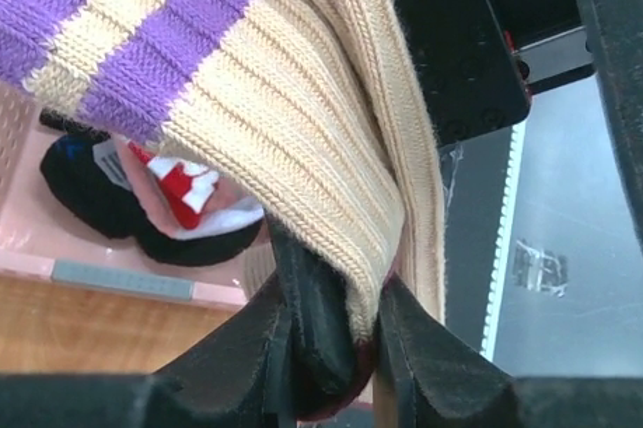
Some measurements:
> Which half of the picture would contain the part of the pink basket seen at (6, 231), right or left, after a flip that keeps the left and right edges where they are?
Left
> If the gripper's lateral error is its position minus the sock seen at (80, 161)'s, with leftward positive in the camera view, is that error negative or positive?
Negative
